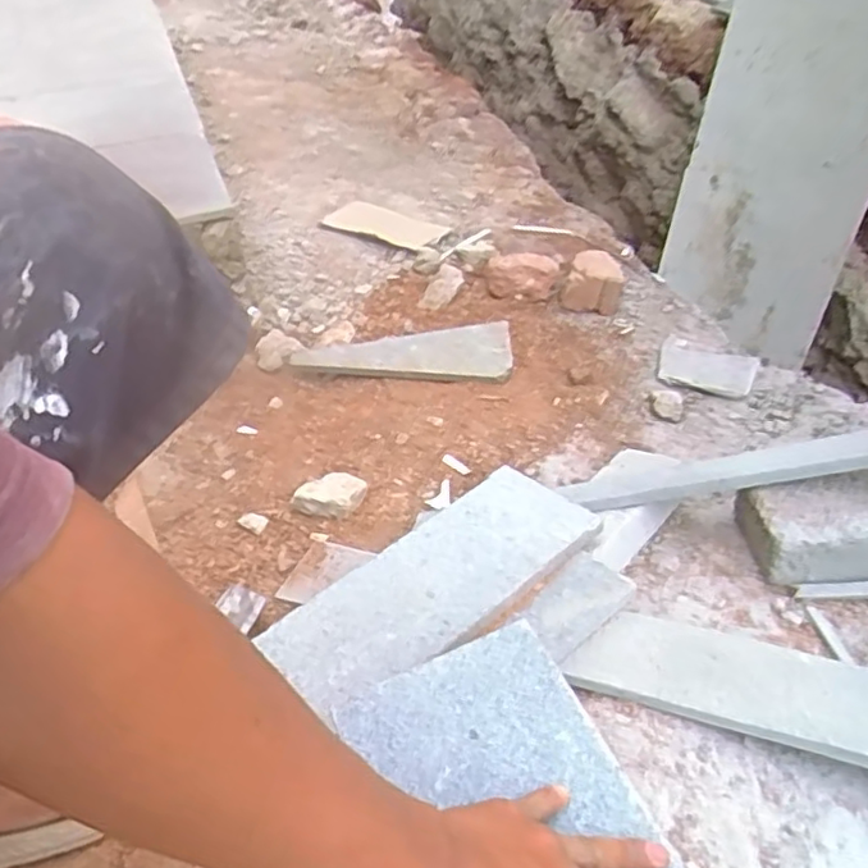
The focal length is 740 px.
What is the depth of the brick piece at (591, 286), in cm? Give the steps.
Edges: (562, 283), (625, 283)
True span ~ 9.4 cm
Span in pixels = 625 - 562 = 63 px
Depth = focal length * true span / span in pixels = 740 * 9.4 / 63 = 110.4 cm
